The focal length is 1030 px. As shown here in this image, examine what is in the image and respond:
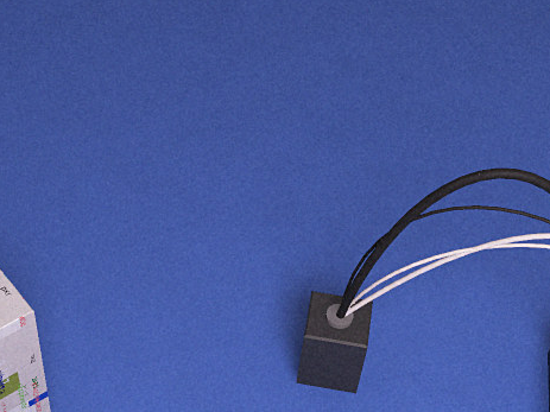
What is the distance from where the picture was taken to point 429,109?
1.333m

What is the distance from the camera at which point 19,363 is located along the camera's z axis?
2.828 ft

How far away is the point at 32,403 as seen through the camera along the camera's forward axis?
0.912m

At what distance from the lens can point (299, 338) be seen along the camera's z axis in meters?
1.073

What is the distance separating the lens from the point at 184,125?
50.33 inches

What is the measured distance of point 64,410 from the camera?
99.5 centimetres

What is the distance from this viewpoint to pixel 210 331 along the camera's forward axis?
1.071 metres

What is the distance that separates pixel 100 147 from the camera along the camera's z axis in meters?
1.241

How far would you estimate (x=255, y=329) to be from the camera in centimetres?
107.7
